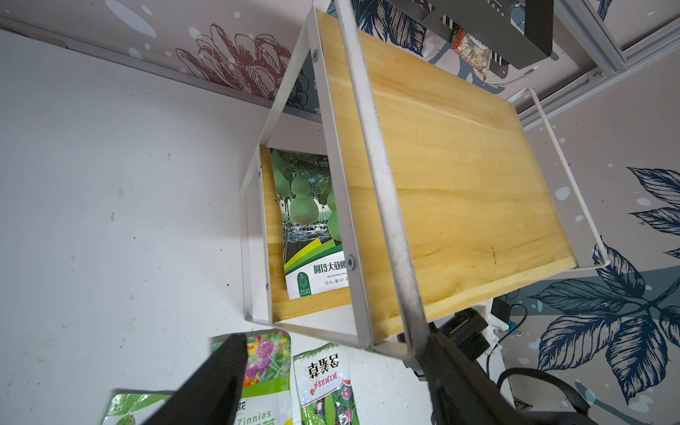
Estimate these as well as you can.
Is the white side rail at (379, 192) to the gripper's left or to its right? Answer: right
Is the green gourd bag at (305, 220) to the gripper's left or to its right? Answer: left
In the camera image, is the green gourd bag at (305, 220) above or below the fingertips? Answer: above
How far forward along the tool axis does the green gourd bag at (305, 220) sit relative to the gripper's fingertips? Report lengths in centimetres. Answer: 20.1 cm
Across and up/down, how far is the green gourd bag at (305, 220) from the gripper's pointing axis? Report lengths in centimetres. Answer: 3.8 cm left, then 6.2 cm down
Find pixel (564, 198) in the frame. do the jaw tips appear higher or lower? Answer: lower
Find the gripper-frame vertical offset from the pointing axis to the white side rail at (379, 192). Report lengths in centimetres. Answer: 4.6 cm up
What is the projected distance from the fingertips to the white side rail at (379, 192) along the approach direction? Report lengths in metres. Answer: 0.036 m
